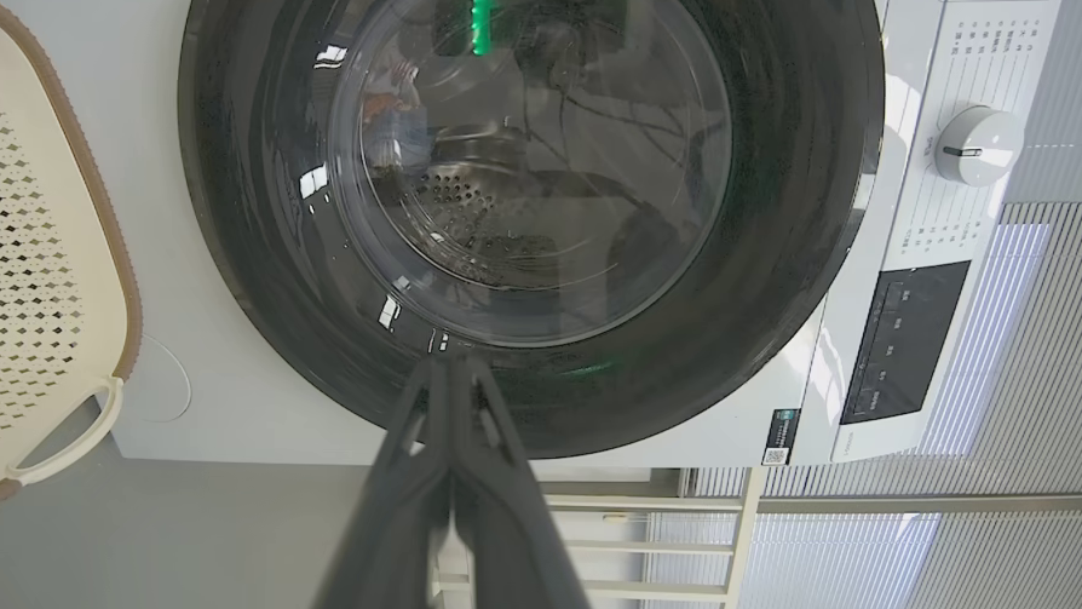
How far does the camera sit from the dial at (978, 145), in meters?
Around 0.368m.
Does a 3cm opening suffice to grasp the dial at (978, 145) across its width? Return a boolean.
False
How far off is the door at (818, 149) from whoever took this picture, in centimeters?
I'd estimate 37.4cm.
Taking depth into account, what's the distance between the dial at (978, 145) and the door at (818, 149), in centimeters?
It comes to 10.4cm.
